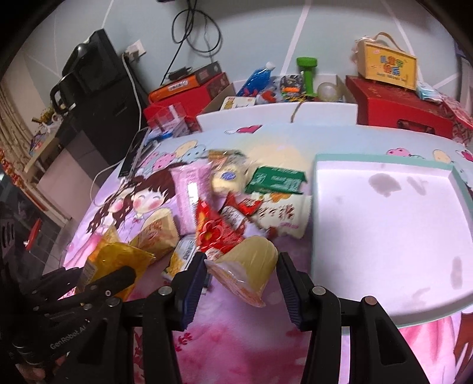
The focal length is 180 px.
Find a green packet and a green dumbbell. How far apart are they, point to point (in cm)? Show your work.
Green packet: pixel (276, 180), depth ≈ 24.1 cm
Green dumbbell: pixel (307, 74), depth ≈ 45.6 cm
Offset across the image ≈ 45.1 cm
Depth offset = 45.6 - 24.1 = 21.5 cm
Distance = sqrt(offset across the image^2 + depth offset^2) = sqrt(45.1^2 + 21.5^2) = 50.0 cm
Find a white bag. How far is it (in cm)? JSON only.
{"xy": [281, 219], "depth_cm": 20.9}
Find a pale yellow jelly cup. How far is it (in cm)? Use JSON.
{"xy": [248, 269], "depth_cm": 10.1}
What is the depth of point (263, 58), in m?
0.49
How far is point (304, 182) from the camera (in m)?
0.24
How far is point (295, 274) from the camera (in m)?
0.09
